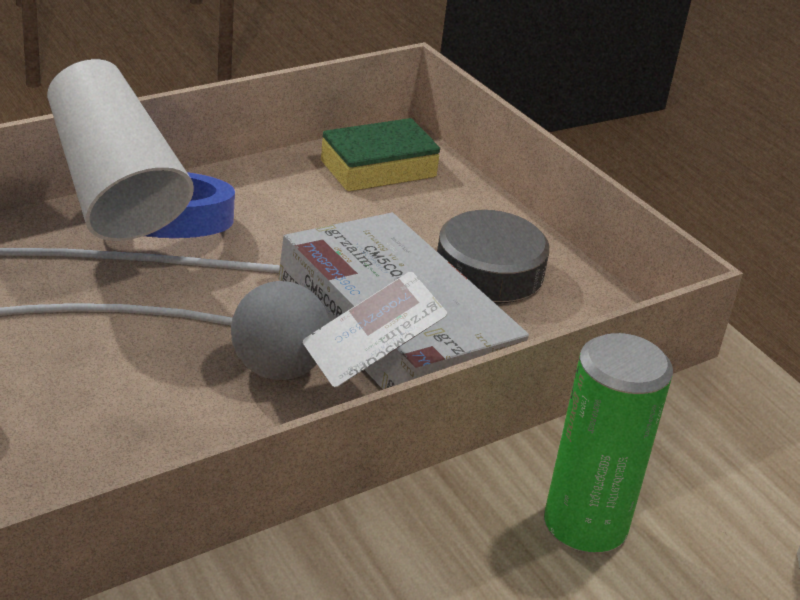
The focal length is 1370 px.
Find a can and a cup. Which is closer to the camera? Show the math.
Can: pixel (606, 441), depth ≈ 77.9 cm
Cup: pixel (115, 153), depth ≈ 93.3 cm
Depths: 77.9 < 93.3
Answer: can
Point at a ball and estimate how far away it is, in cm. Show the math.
Pixel: (277, 329)
Opposite edges: (263, 376), (292, 282)
Size in pixels = √((292 − 263)² + (376 − 282)²) = 98 px
Actual size ≈ 6.5 cm
Distance = focal length × actual size / size in pixels = 1370 × 6.5 / 98 = 90.9 cm
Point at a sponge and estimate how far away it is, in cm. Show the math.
Pixel: (379, 154)
Opposite edges: (324, 162), (437, 145)
Size in pixels = √((437 − 324)² + (162 − 145)²) = 114 px
Actual size ≈ 9.7 cm
Distance = focal length × actual size / size in pixels = 1370 × 9.7 / 114 = 116.6 cm
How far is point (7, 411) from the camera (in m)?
0.88
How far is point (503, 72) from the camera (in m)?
2.62
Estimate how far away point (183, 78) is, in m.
2.80
